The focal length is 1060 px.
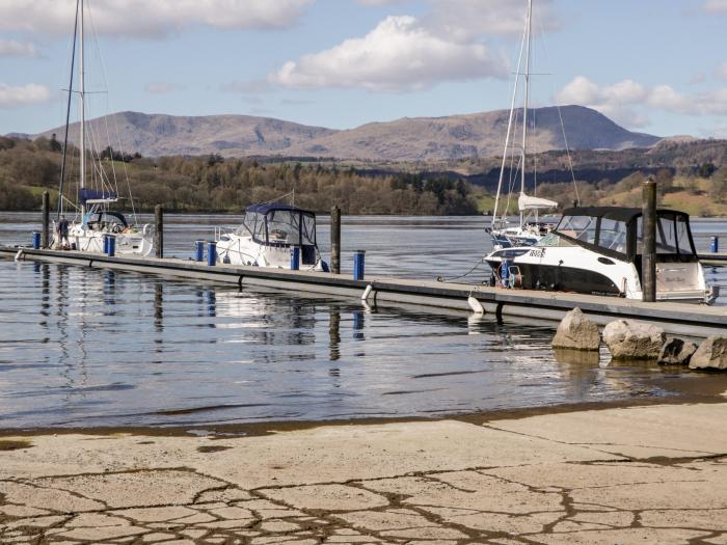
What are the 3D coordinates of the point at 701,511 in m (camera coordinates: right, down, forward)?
(2.46, 1.74, 7.71)

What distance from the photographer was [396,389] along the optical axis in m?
15.1

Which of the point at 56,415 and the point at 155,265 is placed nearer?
the point at 56,415

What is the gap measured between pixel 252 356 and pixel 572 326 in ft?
20.2

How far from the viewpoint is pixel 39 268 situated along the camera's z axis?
1972 inches

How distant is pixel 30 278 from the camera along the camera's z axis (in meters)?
42.8

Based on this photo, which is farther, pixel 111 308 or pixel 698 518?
pixel 111 308

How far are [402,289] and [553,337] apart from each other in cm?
959

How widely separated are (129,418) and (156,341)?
364 inches

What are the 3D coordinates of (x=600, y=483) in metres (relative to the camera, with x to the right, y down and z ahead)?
(1.92, 1.71, 8.60)

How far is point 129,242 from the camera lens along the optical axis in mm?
55875

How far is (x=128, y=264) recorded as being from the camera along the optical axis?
4828cm

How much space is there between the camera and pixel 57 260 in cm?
5528

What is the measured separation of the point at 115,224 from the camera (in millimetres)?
57531

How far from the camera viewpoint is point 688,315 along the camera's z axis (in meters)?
22.8

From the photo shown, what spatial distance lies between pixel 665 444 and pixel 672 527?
3.24m

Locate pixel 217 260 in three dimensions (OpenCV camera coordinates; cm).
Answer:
(-666, -57, 4844)

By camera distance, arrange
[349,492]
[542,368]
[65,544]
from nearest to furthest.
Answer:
1. [65,544]
2. [349,492]
3. [542,368]

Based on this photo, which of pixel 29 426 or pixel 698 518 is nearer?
pixel 698 518

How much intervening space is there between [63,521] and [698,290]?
2262 cm

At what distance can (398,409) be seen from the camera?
13.3 m

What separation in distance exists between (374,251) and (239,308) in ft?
159

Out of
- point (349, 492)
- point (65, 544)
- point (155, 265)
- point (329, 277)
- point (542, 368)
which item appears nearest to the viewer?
point (65, 544)
